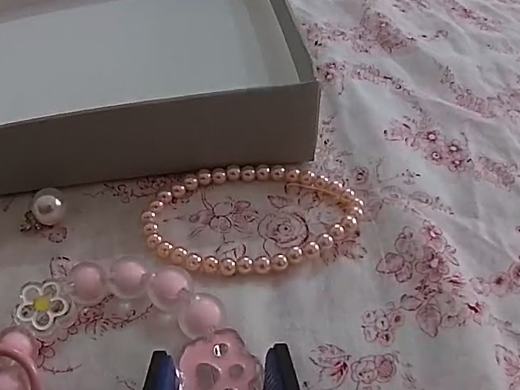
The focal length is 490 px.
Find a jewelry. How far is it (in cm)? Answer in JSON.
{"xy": [267, 265], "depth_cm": 15.0}
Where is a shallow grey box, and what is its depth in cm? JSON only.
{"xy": [152, 57], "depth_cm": 23.6}
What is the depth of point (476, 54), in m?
0.232
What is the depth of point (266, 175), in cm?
17.5
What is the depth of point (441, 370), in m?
0.124
